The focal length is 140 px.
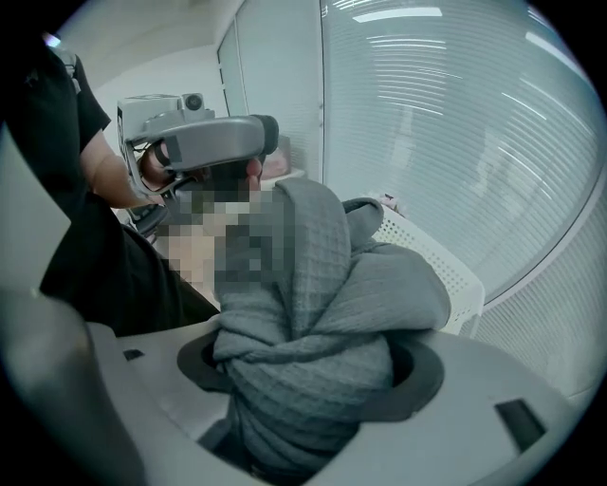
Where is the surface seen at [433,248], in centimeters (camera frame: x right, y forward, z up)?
(30.7, 27.4, -1.4)

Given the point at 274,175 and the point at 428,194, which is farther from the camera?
the point at 274,175

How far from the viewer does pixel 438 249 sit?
26.4cm

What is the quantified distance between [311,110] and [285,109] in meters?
0.278

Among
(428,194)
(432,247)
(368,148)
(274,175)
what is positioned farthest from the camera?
(274,175)

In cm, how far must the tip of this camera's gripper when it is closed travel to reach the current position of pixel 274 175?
95.5

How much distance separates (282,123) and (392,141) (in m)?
0.795

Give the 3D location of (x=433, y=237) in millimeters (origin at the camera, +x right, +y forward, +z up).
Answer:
(564, 503, 21)

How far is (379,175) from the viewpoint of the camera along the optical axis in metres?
0.565

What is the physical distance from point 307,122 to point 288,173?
1.140 ft

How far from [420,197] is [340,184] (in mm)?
434

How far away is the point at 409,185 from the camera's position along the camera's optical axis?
0.486m

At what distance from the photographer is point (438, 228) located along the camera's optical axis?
1.536 feet

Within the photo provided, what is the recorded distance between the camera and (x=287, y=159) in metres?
0.872

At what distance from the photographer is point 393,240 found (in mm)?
368

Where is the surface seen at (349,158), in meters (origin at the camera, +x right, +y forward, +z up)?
(0.219, 0.635, 0.414)

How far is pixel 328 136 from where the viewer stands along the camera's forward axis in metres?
0.643

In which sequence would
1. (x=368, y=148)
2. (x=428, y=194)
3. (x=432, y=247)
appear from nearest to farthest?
(x=432, y=247)
(x=428, y=194)
(x=368, y=148)

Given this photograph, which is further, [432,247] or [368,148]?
[368,148]

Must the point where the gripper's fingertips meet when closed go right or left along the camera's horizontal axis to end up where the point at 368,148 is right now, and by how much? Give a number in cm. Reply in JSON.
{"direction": "right", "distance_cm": 28.3}

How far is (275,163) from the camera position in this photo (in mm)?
854

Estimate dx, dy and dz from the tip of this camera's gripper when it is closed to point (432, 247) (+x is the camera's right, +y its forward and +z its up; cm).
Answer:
(31.2, 16.9, 4.2)

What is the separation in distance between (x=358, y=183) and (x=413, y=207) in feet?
0.941

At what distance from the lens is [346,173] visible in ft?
2.296

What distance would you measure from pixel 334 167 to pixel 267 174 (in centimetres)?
43.2

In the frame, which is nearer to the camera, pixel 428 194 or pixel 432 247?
pixel 432 247
